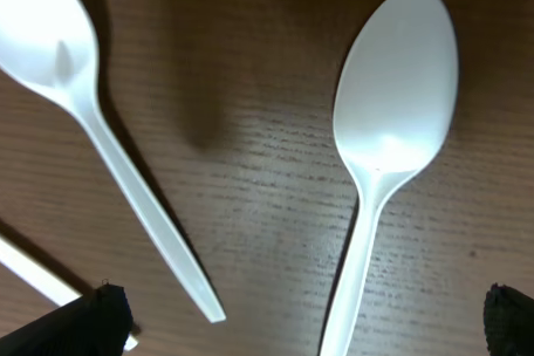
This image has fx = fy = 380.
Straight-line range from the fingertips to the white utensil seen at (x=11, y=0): twelve centimetres.
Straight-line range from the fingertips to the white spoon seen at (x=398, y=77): seven centimetres.
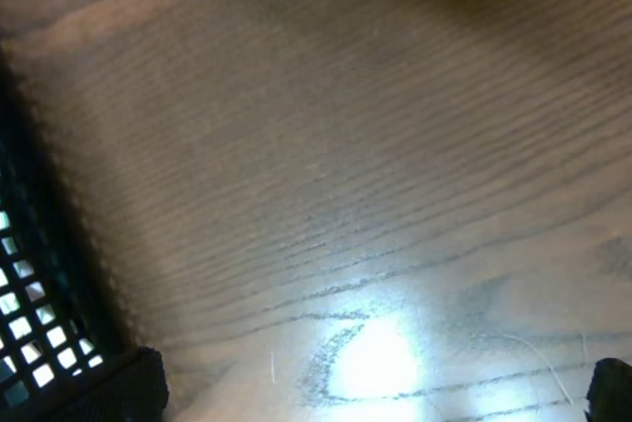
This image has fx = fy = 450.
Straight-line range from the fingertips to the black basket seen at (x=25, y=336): nineteen centimetres.
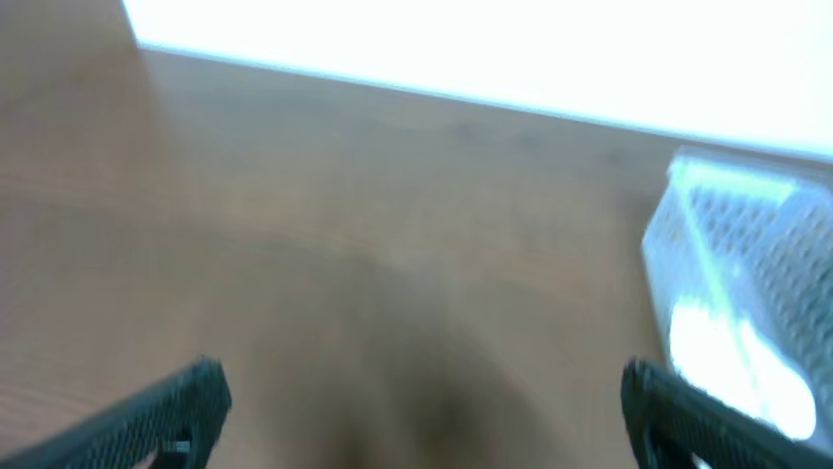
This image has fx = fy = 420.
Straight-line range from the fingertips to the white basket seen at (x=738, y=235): forty-three centimetres.
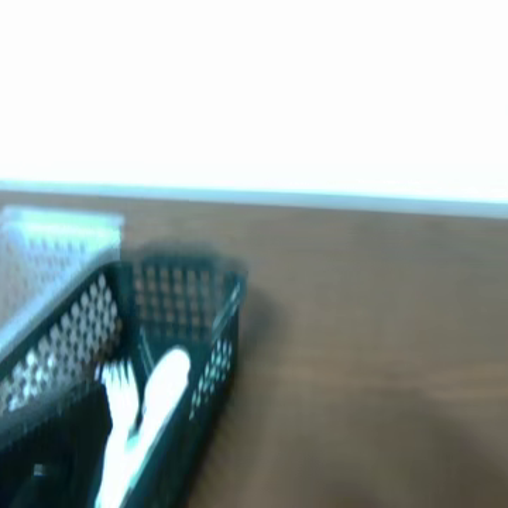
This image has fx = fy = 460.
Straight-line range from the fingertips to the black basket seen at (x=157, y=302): thirty-three centimetres.
